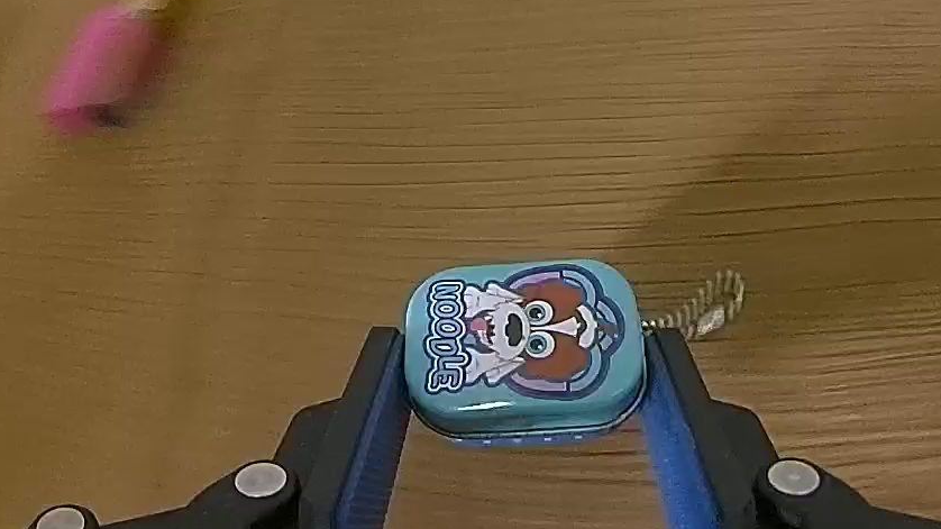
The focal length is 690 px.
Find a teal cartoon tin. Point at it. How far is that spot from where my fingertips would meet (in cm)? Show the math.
Where the fingertips would meet: pixel (521, 355), depth ≈ 12.9 cm
Teal cartoon tin: pixel (524, 347), depth ≈ 10.6 cm
Forward = object depth - fingertip depth = 10.6 - 12.9 = -2.3 cm
Right of the fingertips ≈ 0.0 cm
Down from the fingertips ≈ -0.8 cm
Total distance = sqrt(forward^2 + right^2 + down^2) = sqrt((-2.3)^2 + 0.0^2 + (-0.8)^2) = 2.4 cm
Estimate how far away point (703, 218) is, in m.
0.167
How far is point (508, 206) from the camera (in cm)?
17.9
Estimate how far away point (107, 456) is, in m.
0.163
